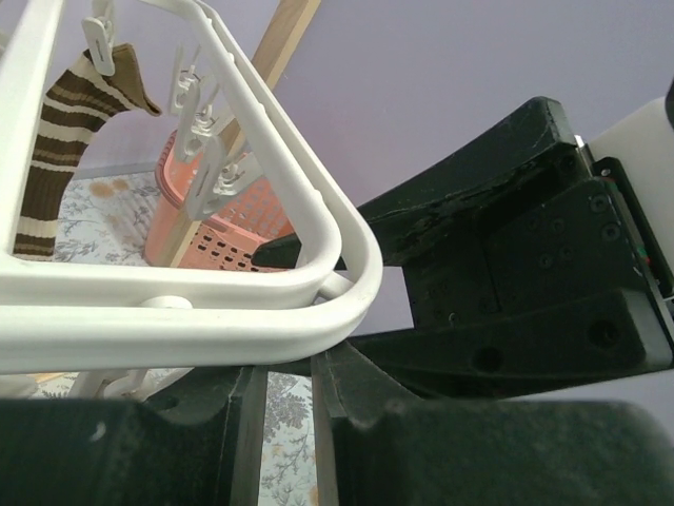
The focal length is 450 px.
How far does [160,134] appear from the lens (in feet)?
2.704

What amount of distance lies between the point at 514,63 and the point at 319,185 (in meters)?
0.623

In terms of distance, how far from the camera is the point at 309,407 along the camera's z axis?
71.1 cm

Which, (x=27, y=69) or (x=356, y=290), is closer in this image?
(x=356, y=290)

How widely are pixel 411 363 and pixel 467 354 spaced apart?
0.060 ft

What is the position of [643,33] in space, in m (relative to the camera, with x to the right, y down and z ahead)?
(0.376, -0.270, 0.589)

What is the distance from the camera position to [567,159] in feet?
0.523

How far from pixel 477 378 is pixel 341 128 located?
0.722 meters

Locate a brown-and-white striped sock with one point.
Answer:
(55, 158)

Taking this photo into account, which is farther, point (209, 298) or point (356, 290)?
point (356, 290)

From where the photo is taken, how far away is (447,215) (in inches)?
7.03

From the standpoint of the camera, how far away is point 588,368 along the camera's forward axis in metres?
0.131

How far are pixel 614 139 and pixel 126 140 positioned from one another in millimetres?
791

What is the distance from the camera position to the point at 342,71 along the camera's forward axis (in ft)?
2.615

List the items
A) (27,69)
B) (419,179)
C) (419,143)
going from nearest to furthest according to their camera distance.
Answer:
(27,69)
(419,179)
(419,143)

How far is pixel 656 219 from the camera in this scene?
0.149 m

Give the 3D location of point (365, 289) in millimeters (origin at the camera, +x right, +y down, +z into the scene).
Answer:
(7, 9, 118)

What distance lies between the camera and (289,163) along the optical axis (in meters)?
0.155

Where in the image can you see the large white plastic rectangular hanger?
(60, 332)
